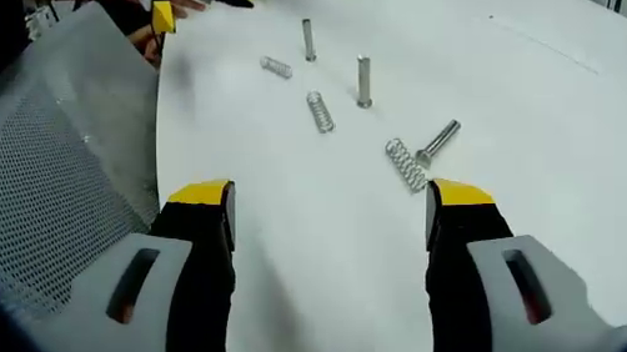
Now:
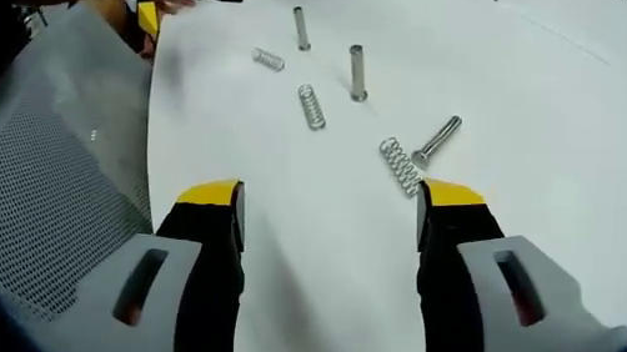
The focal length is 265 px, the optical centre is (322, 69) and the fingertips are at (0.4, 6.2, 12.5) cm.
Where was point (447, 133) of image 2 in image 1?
[447, 136]
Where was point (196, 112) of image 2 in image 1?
[206, 116]
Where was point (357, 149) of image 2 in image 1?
[364, 151]
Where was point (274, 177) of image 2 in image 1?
[281, 180]
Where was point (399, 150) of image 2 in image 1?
[403, 150]
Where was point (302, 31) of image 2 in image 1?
[310, 43]
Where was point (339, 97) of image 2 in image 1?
[345, 104]
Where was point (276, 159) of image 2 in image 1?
[287, 159]
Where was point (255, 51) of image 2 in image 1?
[264, 59]
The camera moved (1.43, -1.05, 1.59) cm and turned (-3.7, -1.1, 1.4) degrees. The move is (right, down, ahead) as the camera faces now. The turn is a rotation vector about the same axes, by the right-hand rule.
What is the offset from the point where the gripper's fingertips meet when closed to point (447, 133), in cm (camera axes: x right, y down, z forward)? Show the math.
In image 1: (447, 136)
Lens distortion: large, but it has little effect on this depth
Corrected for the turn = (447, 136) rotated by (3.7, 1.1, -1.4) degrees = (453, 115)
Disparity in y = 115 - 133 = -18 px
Pixels from centre = 115 - 69 = 46 px
Depth = (focal length × move down - pixels from centre × move ahead) / disparity = (265 × (-1.05) - 46 × 1.59) / (-18) = (-278.25 - 73.14) / (-18) = -351.39 / (-18) = 19.5 cm
Right of the camera ≈ 10.3 cm
Down from the camera ≈ 5.3 cm
Offset = (right, down, depth) - fingertips = (10.3, 5.3, 19.5) - (0.4, 6.2, 12.5) = (9.9, -0.9, 7.0) cm
Between the fingers? no
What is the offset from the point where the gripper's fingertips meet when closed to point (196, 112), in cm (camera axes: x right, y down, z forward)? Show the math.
In image 1: (206, 116)
Lens distortion: too large to triangulate
Depth ≈ 27.6 cm
Right of the camera ≈ -14.4 cm
Down from the camera ≈ 5.0 cm
Offset = (right, down, depth) - fingertips = (-14.4, 5.0, 27.6) - (0.4, 6.2, 12.5) = (-14.8, -1.2, 15.1) cm
Between the fingers? no
